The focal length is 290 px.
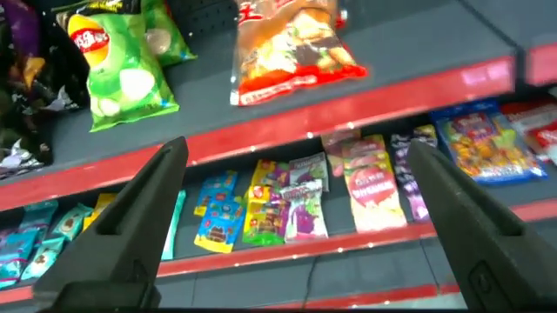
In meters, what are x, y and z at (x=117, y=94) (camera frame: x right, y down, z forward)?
(-0.246, -0.105, 0.436)

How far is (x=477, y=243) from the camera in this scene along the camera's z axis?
0.081 meters

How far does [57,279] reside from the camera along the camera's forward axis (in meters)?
0.065

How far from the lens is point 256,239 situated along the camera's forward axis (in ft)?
2.309

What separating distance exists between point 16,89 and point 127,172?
0.270 m

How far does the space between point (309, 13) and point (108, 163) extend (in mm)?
353

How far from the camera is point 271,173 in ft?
2.713

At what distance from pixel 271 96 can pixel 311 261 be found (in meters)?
0.790

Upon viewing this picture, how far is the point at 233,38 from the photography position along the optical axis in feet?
1.767

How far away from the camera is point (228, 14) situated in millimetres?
554

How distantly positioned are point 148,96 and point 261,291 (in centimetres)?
81.7

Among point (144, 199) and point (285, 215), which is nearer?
point (144, 199)

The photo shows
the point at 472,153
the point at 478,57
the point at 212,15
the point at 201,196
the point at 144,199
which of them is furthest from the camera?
the point at 201,196

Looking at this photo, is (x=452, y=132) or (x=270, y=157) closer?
(x=452, y=132)

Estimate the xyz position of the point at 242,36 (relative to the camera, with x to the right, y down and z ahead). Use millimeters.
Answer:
(-50, -177, 398)

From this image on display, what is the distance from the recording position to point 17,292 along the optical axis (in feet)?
2.609

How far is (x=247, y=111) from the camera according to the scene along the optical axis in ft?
1.272

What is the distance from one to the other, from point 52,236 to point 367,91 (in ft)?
3.299

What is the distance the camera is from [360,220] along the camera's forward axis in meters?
0.676

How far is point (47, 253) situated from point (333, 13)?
0.989m

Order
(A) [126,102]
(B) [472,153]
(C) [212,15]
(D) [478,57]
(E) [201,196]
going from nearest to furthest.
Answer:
(D) [478,57], (A) [126,102], (C) [212,15], (B) [472,153], (E) [201,196]

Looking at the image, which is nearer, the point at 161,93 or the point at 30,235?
the point at 161,93

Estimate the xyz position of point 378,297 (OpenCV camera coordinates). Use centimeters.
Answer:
(32.7, 44.1, 93.8)
